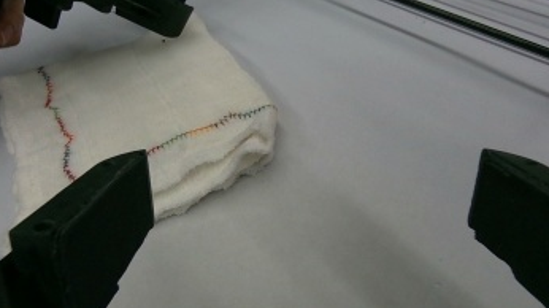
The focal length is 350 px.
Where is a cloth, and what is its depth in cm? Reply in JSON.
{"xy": [159, 96], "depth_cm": 22.0}
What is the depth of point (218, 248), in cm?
15.6
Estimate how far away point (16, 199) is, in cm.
19.1
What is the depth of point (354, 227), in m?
0.151
